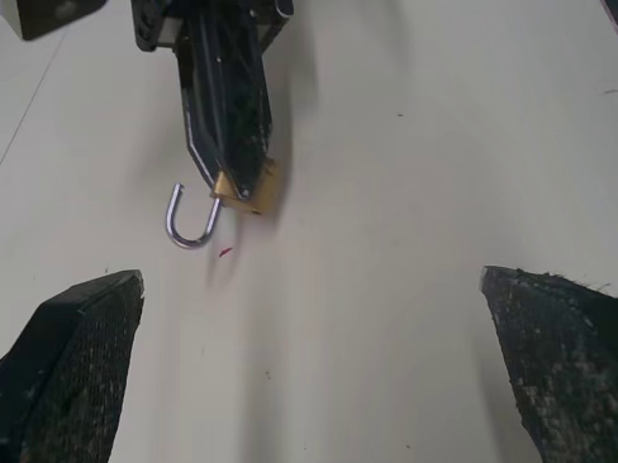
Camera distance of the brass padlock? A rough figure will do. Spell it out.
Twenty centimetres.

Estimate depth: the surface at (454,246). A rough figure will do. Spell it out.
Sixteen centimetres.

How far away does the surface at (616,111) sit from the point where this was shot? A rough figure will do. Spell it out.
Seventeen centimetres.

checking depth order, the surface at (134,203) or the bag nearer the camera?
No bag in this image.

